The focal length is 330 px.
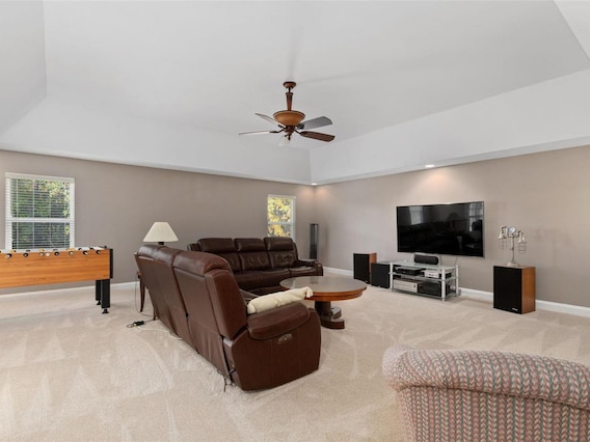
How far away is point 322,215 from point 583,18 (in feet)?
22.1

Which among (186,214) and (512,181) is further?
(186,214)

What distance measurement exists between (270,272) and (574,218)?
4.59 m

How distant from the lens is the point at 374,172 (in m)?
7.00

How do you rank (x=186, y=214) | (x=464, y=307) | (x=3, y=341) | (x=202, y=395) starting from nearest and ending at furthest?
(x=202, y=395)
(x=3, y=341)
(x=464, y=307)
(x=186, y=214)

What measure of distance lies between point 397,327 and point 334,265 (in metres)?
4.55

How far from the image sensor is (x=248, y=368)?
2.39 meters

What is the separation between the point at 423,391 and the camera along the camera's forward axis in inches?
43.0

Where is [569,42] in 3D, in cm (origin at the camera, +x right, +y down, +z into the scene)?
(271, -176, 321)

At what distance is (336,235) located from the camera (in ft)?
28.1

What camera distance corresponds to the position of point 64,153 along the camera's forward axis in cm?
541

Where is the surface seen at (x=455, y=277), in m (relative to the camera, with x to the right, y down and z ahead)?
(2.89, 1.02, 5.88)

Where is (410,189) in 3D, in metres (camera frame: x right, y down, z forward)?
(2.42, -0.66, 6.81)

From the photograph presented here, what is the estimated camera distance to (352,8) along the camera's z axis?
2774 millimetres

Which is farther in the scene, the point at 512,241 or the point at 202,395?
the point at 512,241

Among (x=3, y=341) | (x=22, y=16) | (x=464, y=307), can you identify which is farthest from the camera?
(x=464, y=307)

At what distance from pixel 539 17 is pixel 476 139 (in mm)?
2391

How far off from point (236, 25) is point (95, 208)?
4.64 metres

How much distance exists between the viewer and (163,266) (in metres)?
3.08

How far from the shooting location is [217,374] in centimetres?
276

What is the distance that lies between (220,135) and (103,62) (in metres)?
2.95

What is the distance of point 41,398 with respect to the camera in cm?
236

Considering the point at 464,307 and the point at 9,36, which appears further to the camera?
the point at 464,307
